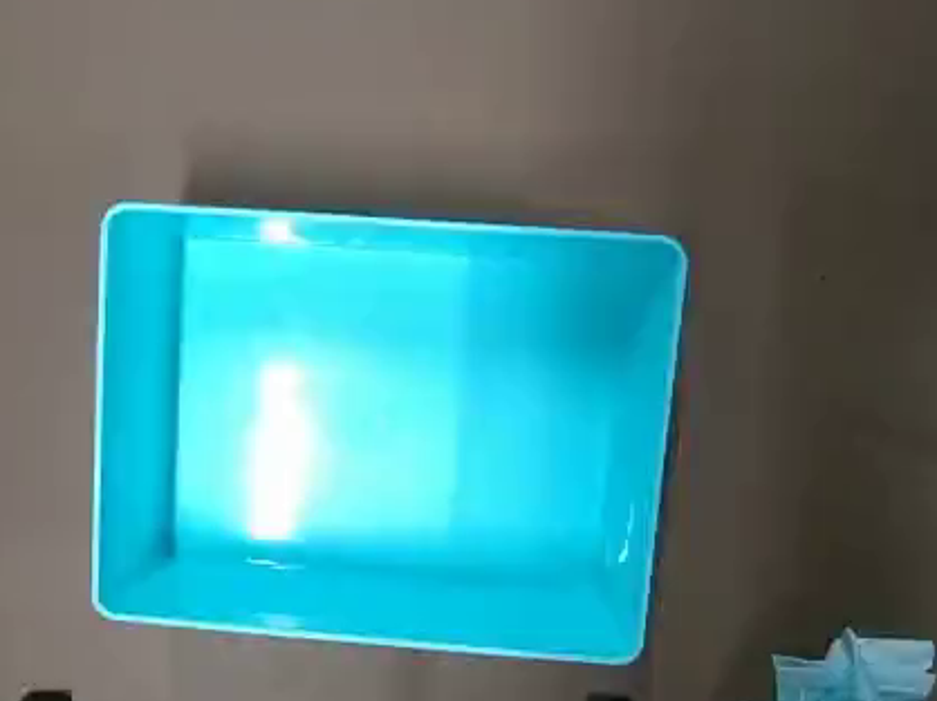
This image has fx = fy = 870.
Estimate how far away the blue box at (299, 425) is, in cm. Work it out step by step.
Real size: about 32.9 cm
Edge pixels: (96, 411), (669, 452)
Size in pixels = sqrt((669 - 96)^2 + (452 - 411)^2) = 574 px
Depth = focal length * real size / size in pixels = 870 * 32.9 / 574 = 49.9 cm
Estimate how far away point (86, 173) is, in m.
0.58
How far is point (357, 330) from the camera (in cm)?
58.4
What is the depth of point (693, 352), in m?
0.57
